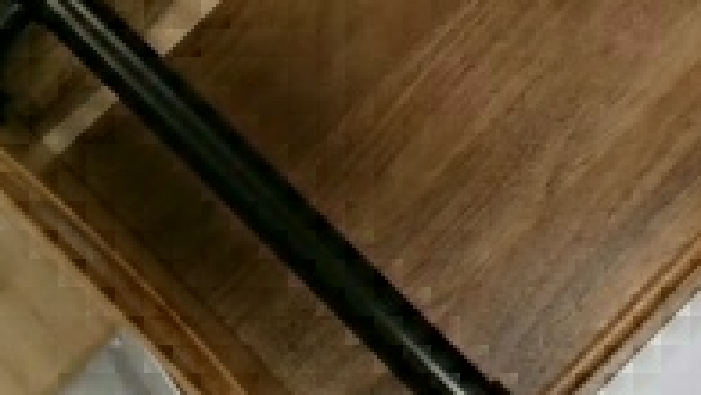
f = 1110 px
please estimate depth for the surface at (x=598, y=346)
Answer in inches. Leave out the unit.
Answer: 17.1
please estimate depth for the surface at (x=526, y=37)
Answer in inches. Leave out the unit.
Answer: 17.9
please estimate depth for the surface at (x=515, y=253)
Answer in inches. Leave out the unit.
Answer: 17.4
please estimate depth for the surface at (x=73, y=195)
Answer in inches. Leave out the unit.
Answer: 15.9
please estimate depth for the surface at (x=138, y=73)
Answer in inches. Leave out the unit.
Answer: 15.3
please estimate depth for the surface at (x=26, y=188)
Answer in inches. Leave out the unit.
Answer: 14.5
